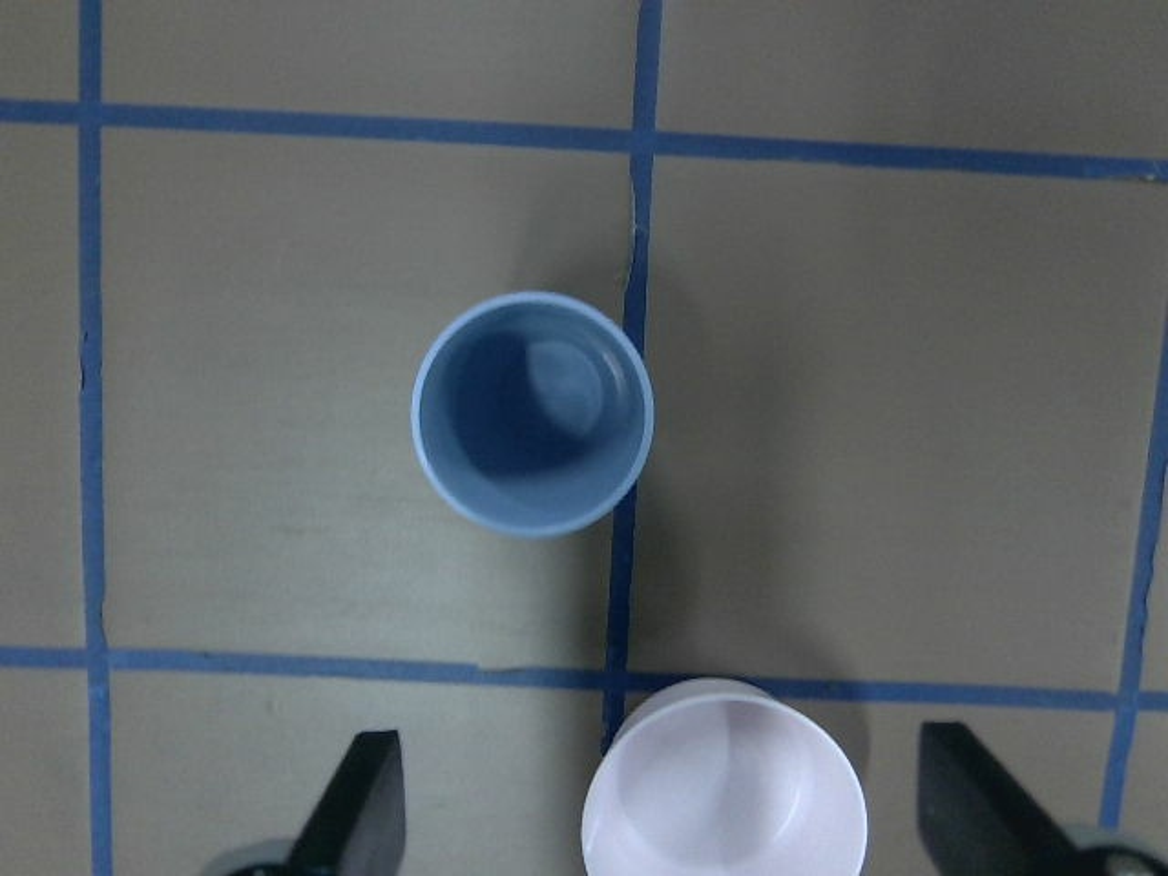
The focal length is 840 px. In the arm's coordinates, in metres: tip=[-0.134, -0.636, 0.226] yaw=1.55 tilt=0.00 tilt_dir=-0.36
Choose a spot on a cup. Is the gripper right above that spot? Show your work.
Cup: pixel (533, 393)
Spot straight below the gripper: (616, 513)
Gap right in the picture ≈ -0.037 m
Gap up in the picture ≈ 0.055 m
Picture right, in the arm's axes = (cos(yaw), sin(yaw)) = (cos(1.55), sin(1.55)) = (0.021, 1.000)
Picture up, in the arm's axes = (-sin(yaw), cos(yaw)) = (-1.000, 0.021)
Move = gap right × picture right + gap up × picture up = -0.037 × (0.021, 1.000) + 0.055 × (-1.000, 0.021) = (-0.056, -0.036) m
New position = tip + move = (-0.134, -0.636) + (-0.056, -0.036) = (-0.190, -0.672) m
Distance to move = √((-0.056)² + (-0.036)²) = 0.067 m
Lined up (within 0.02 m)? 0.067 ≥ 0.02, so no
